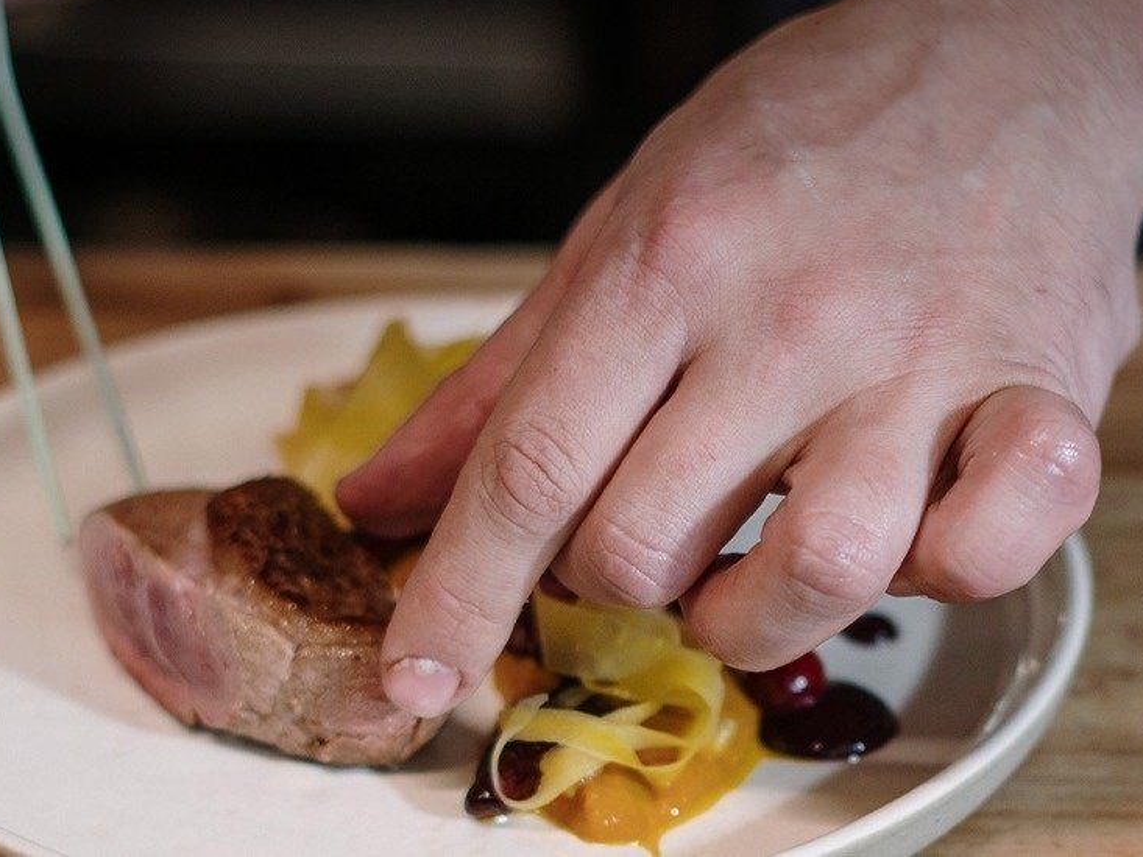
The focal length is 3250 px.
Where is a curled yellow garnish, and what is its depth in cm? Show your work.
Position in the image: (364, 409)
Edge pixels: (286, 474), (473, 337)
Span in the image = sqrt((473 - 286)^2 + (474 - 337)^2) = 232 px
Real span ≈ 4.8 cm
Depth = focal length * real span / span in the image = 3250 * 4.8 / 232 = 67.2 cm
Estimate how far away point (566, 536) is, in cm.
56.0
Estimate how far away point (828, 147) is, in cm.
57.3
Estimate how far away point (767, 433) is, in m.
0.553
